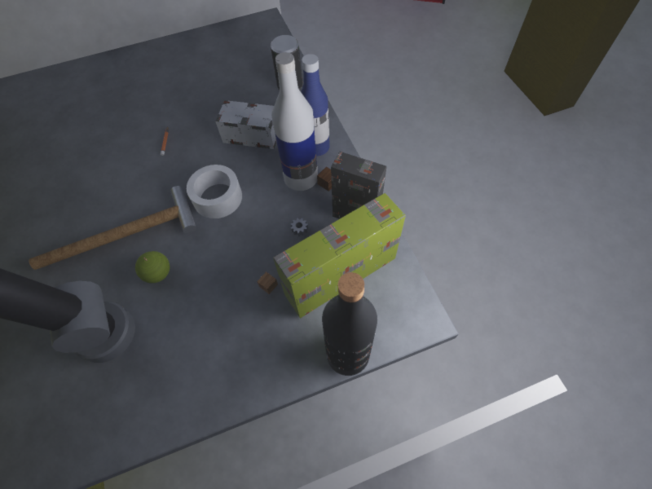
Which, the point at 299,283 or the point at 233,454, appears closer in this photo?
the point at 299,283

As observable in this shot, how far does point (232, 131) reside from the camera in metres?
0.945

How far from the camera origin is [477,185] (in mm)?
1738

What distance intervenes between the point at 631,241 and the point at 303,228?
55.58 inches

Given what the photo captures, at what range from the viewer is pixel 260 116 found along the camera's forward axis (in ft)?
3.047

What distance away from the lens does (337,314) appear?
53.1 cm

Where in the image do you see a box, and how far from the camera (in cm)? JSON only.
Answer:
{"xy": [246, 125], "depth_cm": 91.8}

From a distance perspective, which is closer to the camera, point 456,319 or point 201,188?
point 201,188

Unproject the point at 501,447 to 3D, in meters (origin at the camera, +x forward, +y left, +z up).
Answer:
(1.262, -0.530, -0.611)

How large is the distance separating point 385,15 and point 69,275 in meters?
2.175

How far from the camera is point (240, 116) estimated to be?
0.931 meters

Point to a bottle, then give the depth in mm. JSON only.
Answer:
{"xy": [349, 327], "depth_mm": 532}

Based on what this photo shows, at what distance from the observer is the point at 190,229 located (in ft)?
2.811

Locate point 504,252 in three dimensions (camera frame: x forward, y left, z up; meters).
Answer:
(1.582, -0.674, -0.029)

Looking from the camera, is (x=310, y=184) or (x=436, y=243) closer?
(x=310, y=184)

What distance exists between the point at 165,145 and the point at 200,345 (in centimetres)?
50.2

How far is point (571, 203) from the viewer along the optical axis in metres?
1.679

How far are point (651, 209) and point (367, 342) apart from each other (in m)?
1.663

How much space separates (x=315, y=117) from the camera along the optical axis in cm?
85.6

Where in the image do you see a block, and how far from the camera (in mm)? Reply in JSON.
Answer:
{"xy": [325, 178], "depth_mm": 885}
